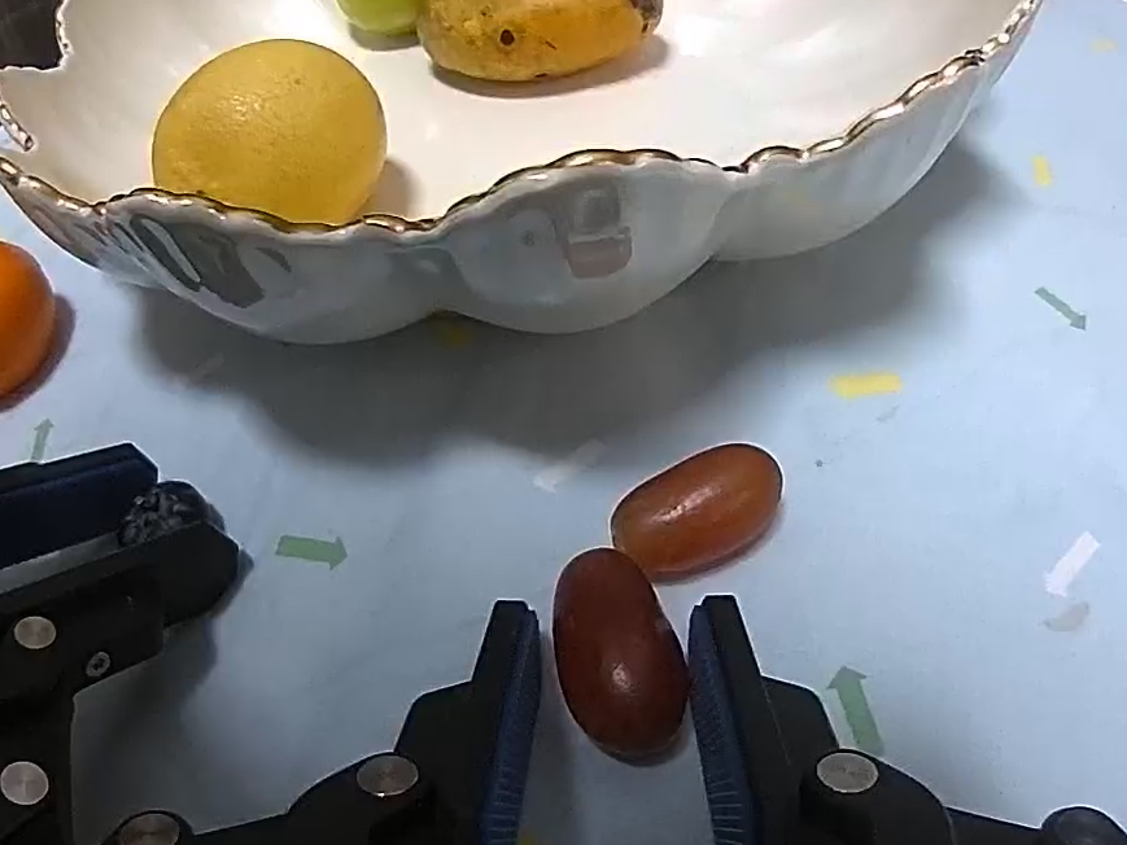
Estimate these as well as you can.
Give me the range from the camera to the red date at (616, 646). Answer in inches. Roughly 4.4 inches
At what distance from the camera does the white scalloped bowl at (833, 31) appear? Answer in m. Roughly 0.225 metres
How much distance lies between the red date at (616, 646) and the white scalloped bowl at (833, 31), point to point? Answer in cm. Roughly 20.3 centimetres
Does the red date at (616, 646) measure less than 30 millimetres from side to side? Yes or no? Yes
